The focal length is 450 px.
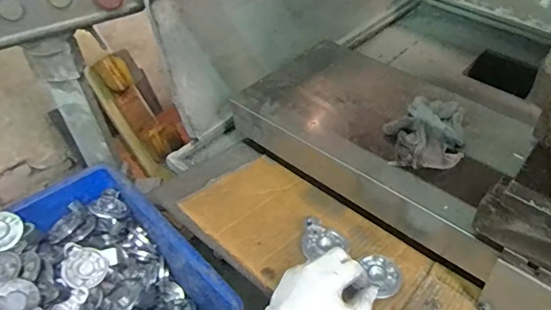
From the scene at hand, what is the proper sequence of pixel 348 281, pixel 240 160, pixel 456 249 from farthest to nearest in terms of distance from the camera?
pixel 240 160 > pixel 456 249 > pixel 348 281

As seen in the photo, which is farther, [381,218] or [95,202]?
[95,202]

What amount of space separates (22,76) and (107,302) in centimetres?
92.7

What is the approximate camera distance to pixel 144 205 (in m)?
0.758

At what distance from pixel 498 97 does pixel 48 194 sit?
87.3 cm

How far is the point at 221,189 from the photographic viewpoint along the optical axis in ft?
2.291

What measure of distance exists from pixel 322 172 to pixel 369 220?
10.0cm

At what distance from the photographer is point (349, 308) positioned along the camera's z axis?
0.504 metres

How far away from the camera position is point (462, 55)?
1012 mm

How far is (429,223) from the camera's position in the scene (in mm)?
617

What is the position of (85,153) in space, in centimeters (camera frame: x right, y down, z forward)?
(-34.0, -0.4, 87.2)

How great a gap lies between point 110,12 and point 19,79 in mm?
885

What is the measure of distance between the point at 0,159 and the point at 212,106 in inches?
41.40

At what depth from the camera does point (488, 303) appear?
528 millimetres

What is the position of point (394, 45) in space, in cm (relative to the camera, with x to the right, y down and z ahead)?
(29.0, -26.7, 104.6)

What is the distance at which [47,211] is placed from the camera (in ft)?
2.647

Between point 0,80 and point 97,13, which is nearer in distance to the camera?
point 97,13

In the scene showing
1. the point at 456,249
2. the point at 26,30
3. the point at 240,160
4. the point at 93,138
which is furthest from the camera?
the point at 93,138

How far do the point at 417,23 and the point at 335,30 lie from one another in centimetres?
29.1

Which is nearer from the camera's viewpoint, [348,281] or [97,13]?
[348,281]

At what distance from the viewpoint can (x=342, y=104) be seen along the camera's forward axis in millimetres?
710

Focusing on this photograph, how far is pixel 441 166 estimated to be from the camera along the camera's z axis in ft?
1.924

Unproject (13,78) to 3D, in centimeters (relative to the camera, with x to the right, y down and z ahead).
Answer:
(-75.5, -22.7, 141.6)
